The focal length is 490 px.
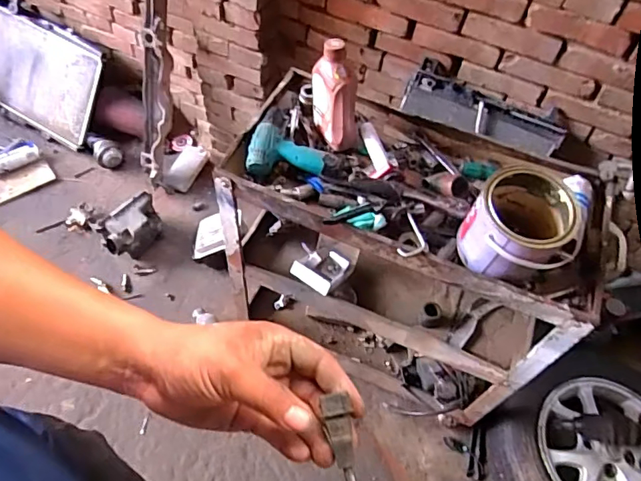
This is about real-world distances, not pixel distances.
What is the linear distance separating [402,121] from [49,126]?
1.565 metres

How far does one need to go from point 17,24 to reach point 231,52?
106.1 centimetres

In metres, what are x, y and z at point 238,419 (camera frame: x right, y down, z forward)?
(-0.063, 0.139, 0.381)

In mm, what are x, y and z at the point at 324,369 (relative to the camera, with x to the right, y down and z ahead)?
(3, 98, 373)

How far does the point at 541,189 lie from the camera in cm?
86.3

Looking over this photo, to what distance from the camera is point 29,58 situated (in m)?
1.977

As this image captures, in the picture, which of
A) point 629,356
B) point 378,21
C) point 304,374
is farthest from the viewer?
point 629,356

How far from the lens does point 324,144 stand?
3.503 ft

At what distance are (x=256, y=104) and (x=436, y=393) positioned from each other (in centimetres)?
107.0

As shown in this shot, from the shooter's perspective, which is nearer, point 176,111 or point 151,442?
point 151,442

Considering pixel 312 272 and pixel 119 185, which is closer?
pixel 312 272

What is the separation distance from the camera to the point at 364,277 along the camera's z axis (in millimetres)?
1314

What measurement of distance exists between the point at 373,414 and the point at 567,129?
978 millimetres

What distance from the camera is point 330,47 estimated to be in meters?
0.937

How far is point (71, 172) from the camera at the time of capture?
193.2 cm

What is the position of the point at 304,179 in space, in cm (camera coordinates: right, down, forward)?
(-3.3, -12.7, 101.9)

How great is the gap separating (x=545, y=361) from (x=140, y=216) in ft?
4.234

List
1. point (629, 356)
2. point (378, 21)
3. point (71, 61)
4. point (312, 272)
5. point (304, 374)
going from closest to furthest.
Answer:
1. point (304, 374)
2. point (312, 272)
3. point (378, 21)
4. point (629, 356)
5. point (71, 61)

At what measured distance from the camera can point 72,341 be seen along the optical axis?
0.359 meters

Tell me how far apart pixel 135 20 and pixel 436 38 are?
1.103 metres

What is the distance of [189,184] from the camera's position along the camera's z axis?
1.934m

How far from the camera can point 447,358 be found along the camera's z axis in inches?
44.71

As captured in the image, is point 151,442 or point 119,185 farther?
point 119,185
